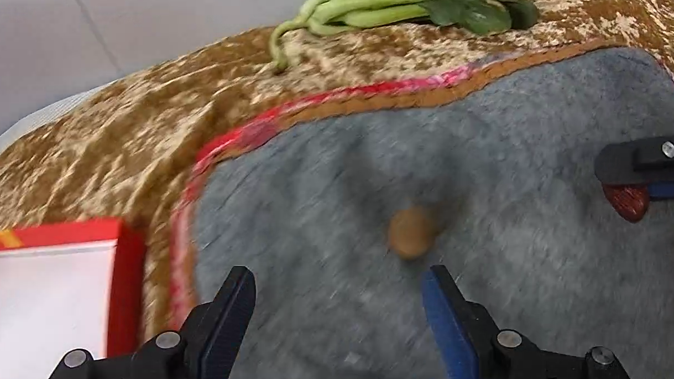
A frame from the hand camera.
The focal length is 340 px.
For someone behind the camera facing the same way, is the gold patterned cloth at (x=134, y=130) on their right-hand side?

no

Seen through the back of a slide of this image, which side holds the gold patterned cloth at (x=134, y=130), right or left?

right

